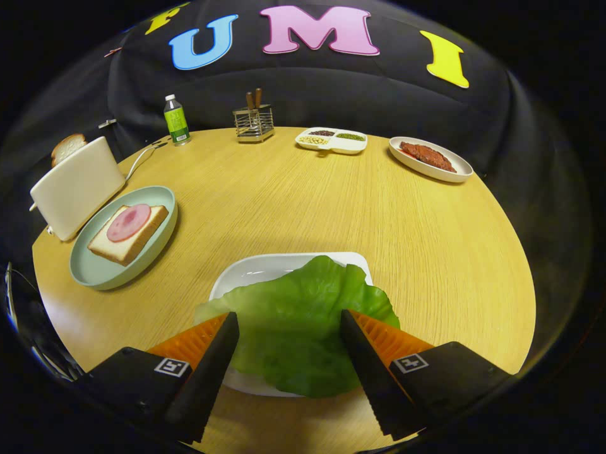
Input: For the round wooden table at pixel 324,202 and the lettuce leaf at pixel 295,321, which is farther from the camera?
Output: the round wooden table
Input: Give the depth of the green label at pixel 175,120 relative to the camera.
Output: 473 millimetres
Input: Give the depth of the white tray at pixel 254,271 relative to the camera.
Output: 187 millimetres
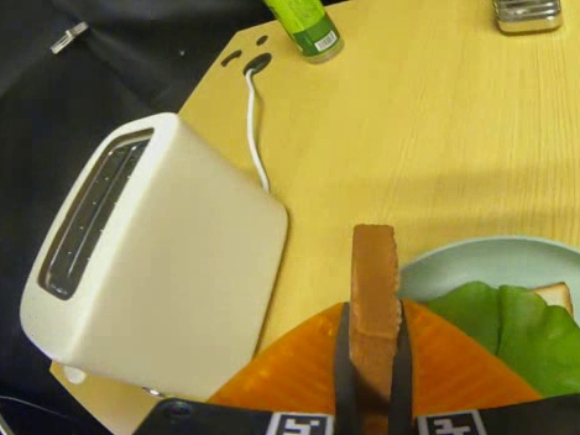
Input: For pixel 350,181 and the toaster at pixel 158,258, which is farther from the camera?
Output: pixel 350,181
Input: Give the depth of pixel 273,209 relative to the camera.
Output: 338 millimetres
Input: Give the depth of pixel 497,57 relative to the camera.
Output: 342 millimetres
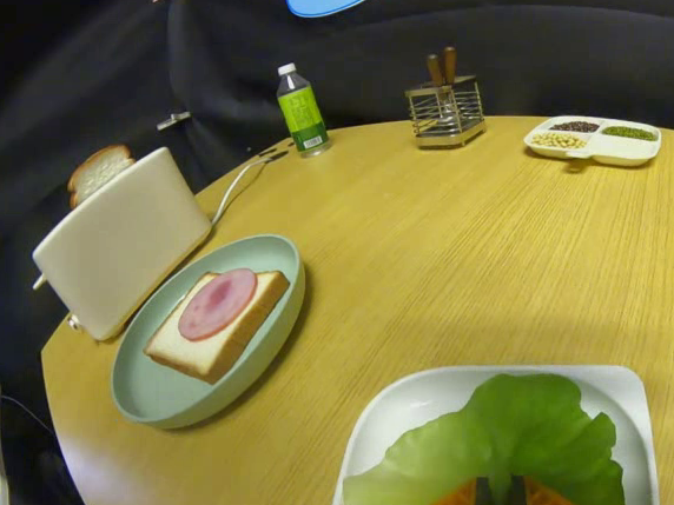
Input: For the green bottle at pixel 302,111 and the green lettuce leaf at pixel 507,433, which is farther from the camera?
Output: the green bottle
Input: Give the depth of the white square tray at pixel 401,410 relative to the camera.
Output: 178 millimetres
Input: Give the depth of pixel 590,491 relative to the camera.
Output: 90 millimetres
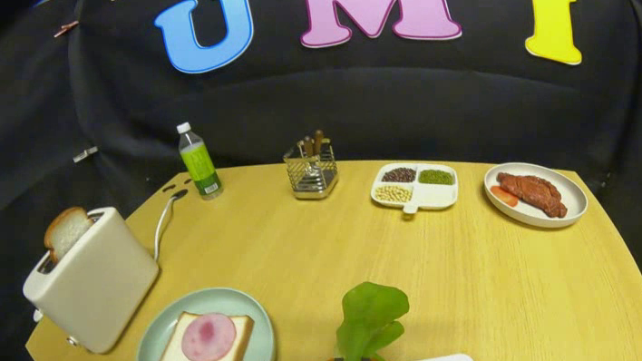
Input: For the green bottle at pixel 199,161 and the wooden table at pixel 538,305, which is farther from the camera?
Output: the green bottle
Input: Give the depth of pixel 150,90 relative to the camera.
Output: 817 millimetres
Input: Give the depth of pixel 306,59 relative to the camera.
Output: 664 millimetres
